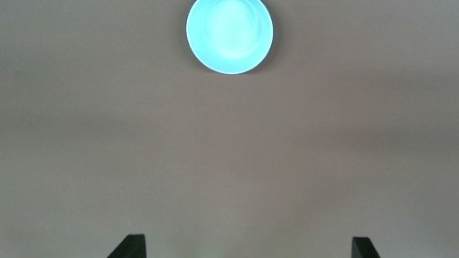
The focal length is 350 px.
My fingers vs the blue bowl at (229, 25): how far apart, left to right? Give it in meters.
left by 0.053 m
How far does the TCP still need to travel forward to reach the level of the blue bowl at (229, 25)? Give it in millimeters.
381 mm
